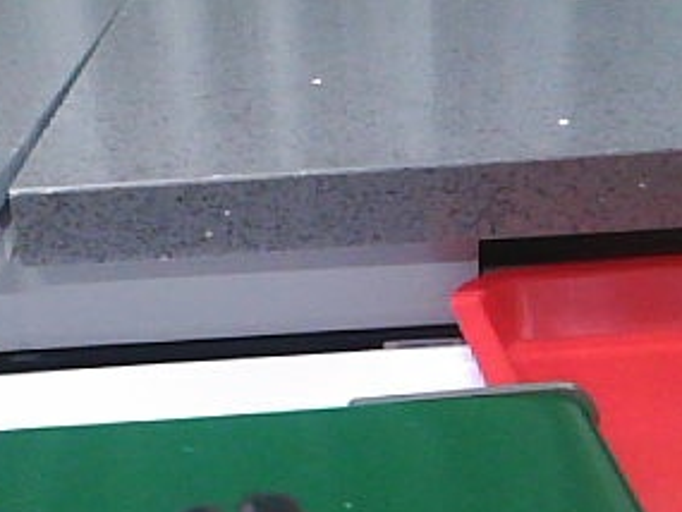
Report the depth value at the spot at pixel 180,443.
(a) 19.2 centimeters
(b) 37.0 centimeters
(c) 9.9 centimeters
(d) 71.3 centimeters
Answer:
(b)
How far apart are the spot at pixel 113,137 and the spot at pixel 460,194 in real space, point to point?
(a) 80.8 centimeters
(b) 18.0 centimeters
(c) 38.1 centimeters
(d) 171.2 centimeters
Answer:
(b)
For this image, determine the depth of the spot at pixel 460,194.
(a) 53.7 centimeters
(b) 29.6 centimeters
Answer:
(a)
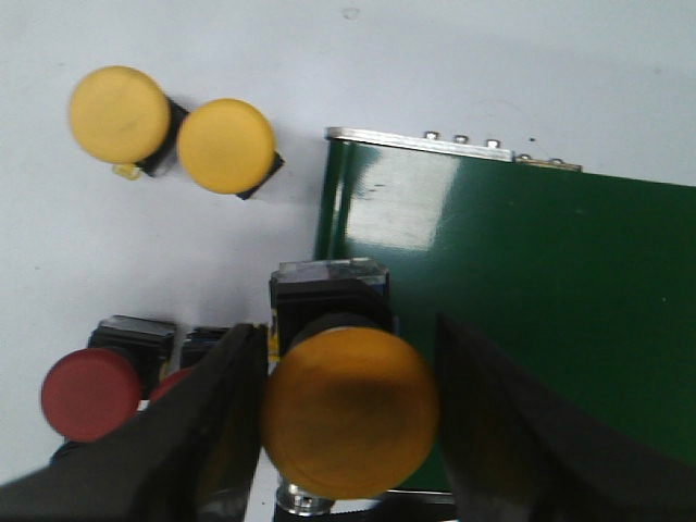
Report the depth value at the spot at pixel 1,278.
(a) 18.2 centimeters
(b) 11.9 centimeters
(c) 27.9 centimeters
(d) 42.8 centimeters
Answer:
(c)
How far apart are the spot at pixel 200,385 and the spot at pixel 71,230 in real space, point to point?
(a) 42.8 centimeters
(b) 80.3 centimeters
(c) 22.8 centimeters
(d) 150.6 centimeters
Answer:
(c)
For this image, determine the depth of the spot at pixel 408,445.
(a) 5.8 centimeters
(b) 10.9 centimeters
Answer:
(b)
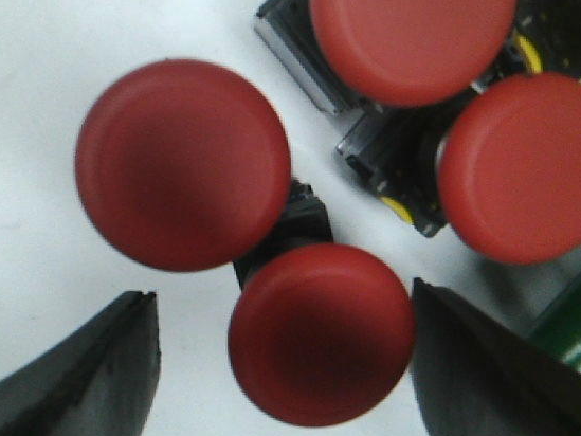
Report the depth value at the spot at pixel 575,285.
(a) 13.5 centimeters
(b) 7.7 centimeters
Answer:
(a)
How far apart are the spot at pixel 253,284 and the spot at pixel 399,74 in real space, point to point?
(a) 4.8 centimeters
(b) 8.4 centimeters
Answer:
(a)
For this image, determine the depth of the spot at pixel 577,145.
(a) 56.5 centimeters
(b) 10.3 centimeters
(c) 18.2 centimeters
(d) 32.1 centimeters
Answer:
(b)
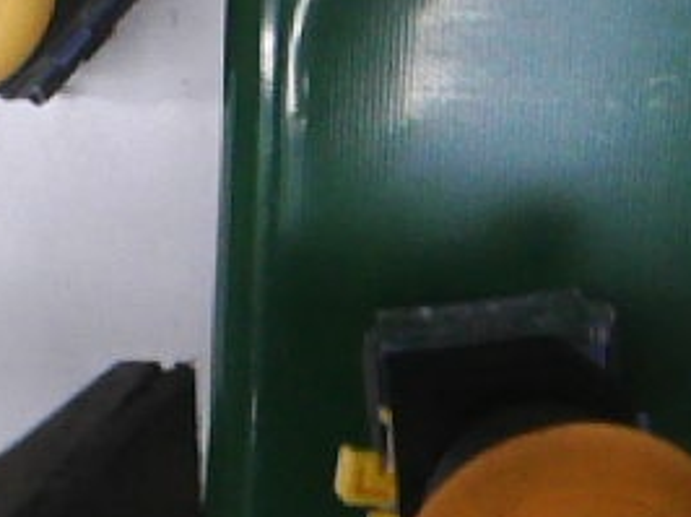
Report the depth value at the spot at pixel 279,289.
(a) 19.6 centimeters
(b) 9.4 centimeters
Answer:
(a)
How far apart are the spot at pixel 279,289 and the spot at pixel 507,466 in real space, point to point?
(a) 4.1 centimeters
(b) 7.7 centimeters
Answer:
(b)
For this image, determine the depth of the spot at pixel 689,45.
(a) 30.7 centimeters
(b) 11.7 centimeters
(c) 18.9 centimeters
Answer:
(c)
